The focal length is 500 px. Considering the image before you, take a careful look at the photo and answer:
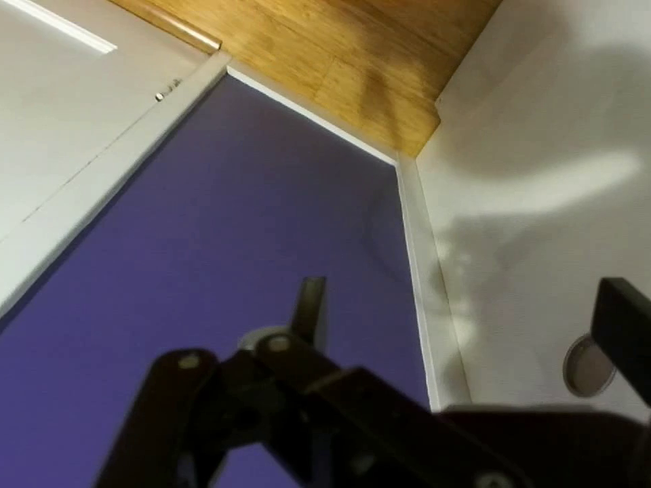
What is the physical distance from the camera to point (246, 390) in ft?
0.371

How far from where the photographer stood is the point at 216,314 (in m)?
0.566

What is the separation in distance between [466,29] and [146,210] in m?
0.866

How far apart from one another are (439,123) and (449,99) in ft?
0.241

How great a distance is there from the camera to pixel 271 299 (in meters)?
0.628

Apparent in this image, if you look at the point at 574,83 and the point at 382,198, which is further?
the point at 382,198

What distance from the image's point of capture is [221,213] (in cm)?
71.8

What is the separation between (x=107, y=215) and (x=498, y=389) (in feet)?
1.672

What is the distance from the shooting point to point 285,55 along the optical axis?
1201 millimetres

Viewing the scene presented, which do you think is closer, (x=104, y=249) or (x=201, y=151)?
(x=104, y=249)

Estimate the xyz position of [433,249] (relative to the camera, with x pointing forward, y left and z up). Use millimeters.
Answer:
(931, -206, -11)

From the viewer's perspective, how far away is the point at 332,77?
122.1 centimetres

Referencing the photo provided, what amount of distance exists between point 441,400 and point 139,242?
0.414 meters

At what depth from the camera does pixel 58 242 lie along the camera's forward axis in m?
0.527

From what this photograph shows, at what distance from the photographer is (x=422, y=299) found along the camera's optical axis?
0.781 metres

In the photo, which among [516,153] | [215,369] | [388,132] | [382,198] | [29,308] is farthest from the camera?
[388,132]

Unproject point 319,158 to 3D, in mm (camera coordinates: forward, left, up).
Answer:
(1044, 12, 178)

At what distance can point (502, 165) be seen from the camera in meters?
0.810

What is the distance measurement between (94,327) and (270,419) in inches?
16.36

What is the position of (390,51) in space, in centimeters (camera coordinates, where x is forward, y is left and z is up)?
(117.8, -15.5, 46.0)

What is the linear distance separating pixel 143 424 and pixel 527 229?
653 mm

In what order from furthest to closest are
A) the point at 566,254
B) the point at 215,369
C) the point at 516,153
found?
the point at 516,153
the point at 566,254
the point at 215,369

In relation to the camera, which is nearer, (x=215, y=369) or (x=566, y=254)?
(x=215, y=369)
